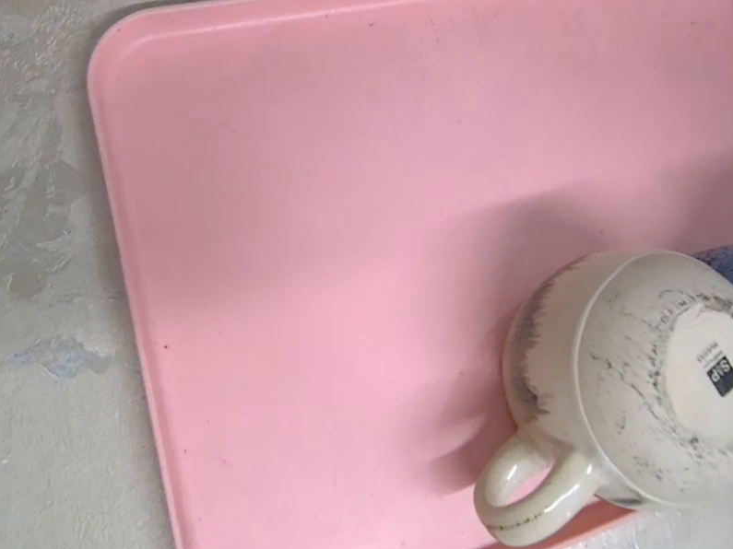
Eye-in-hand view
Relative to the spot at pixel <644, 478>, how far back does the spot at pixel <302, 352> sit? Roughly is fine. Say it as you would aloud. five centimetres
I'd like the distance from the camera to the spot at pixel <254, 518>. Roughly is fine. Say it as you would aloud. twenty-seven centimetres
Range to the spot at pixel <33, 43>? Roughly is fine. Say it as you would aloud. twenty-eight centimetres
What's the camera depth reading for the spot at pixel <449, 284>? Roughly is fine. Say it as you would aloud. thirty-one centimetres
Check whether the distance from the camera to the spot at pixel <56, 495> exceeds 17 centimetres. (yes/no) yes
